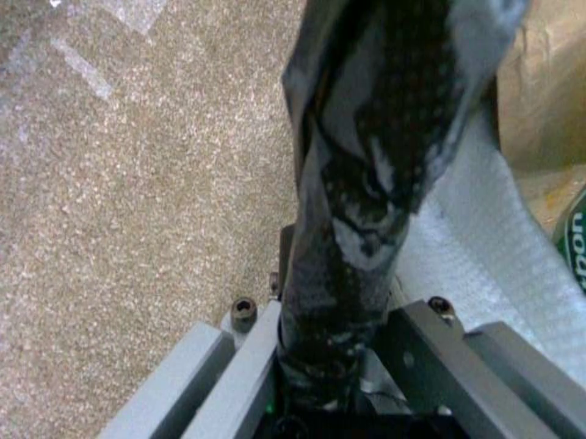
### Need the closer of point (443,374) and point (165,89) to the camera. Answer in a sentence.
Point (443,374) is closer.

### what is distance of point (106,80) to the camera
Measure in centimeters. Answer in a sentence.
It's roughly 20.4 centimetres from the lens.

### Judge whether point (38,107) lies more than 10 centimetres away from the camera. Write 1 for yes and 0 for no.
1

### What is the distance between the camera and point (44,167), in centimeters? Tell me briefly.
Estimated at 19.5 centimetres.

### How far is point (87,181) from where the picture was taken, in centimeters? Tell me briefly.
20.7 centimetres.

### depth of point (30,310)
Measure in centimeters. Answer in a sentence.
The camera is 20.2 centimetres from point (30,310).

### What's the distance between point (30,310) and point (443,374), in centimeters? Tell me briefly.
Estimated: 25.3 centimetres.

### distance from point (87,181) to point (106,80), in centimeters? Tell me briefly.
About 5.4 centimetres apart.

